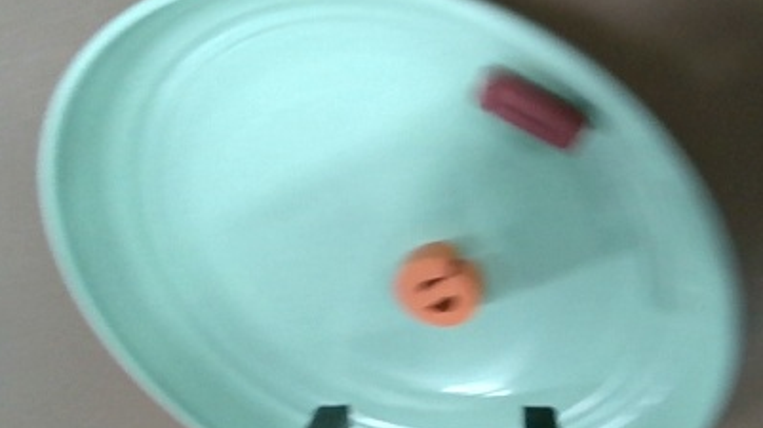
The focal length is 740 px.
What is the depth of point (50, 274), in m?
0.268
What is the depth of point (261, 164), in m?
0.206
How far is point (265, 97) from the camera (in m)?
0.193
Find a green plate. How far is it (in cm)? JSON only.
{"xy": [151, 274], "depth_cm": 23.0}
